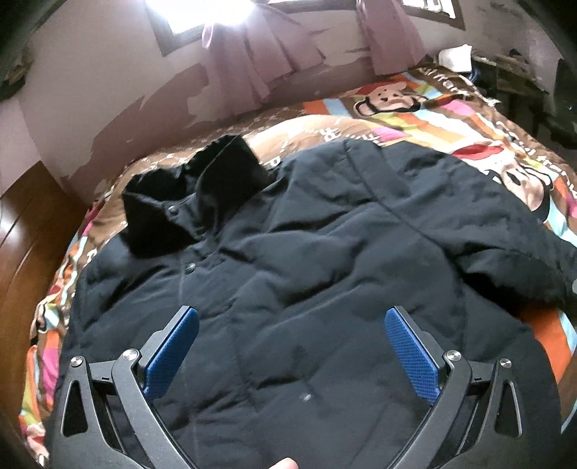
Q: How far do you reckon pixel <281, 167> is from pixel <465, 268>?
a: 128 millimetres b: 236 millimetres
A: b
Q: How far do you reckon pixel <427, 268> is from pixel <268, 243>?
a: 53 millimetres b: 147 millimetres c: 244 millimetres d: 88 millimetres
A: b
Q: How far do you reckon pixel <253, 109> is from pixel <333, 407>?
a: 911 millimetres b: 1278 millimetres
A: a
